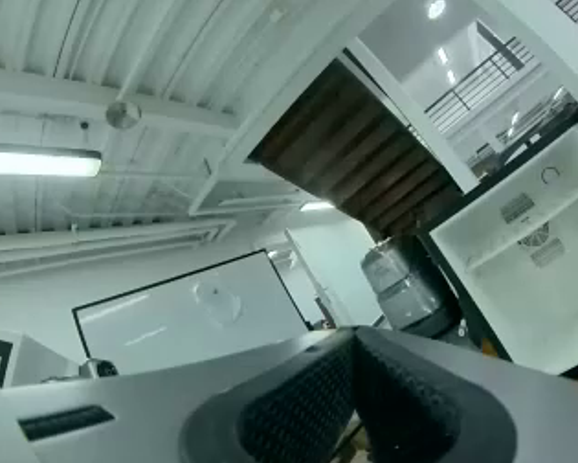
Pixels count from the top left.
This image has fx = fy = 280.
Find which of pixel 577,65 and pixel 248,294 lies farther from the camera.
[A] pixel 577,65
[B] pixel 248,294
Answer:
B
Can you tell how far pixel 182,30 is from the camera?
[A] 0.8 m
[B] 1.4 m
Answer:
B
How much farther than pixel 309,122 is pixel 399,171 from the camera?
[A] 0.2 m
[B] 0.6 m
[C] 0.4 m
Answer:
C
